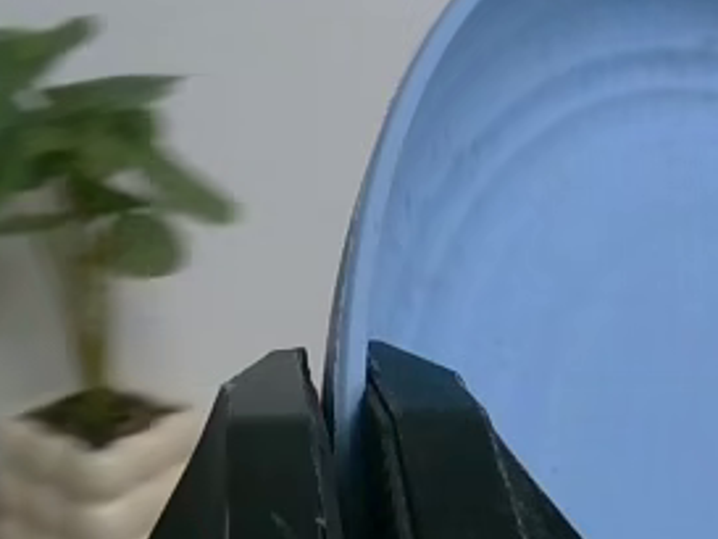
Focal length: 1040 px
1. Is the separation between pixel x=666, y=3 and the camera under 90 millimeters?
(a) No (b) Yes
(a)
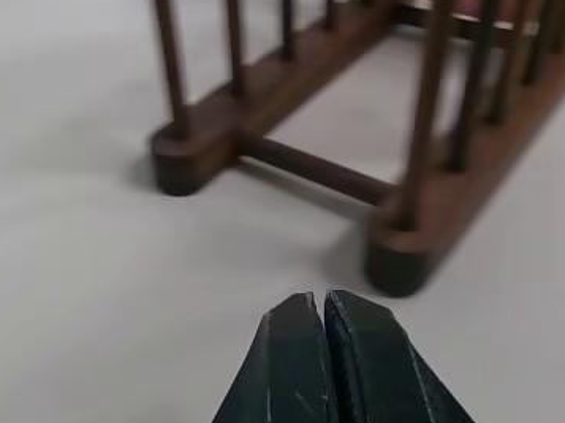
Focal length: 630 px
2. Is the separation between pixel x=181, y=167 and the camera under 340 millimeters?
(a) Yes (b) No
(a)
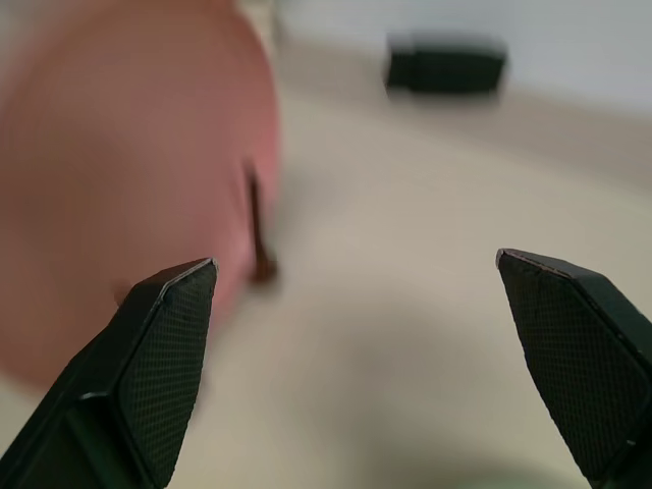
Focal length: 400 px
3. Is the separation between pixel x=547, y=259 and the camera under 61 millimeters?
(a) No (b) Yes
(a)
